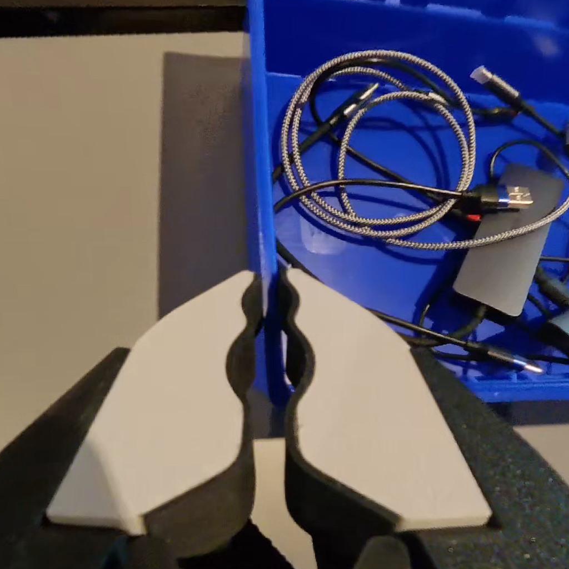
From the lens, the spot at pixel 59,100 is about 0.245 m away.
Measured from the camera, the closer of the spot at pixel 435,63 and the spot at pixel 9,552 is the spot at pixel 9,552.
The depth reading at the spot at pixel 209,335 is 0.099 m.
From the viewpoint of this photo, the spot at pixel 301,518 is 0.072 m away.
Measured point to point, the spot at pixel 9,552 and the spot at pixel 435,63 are 0.301 m apart.
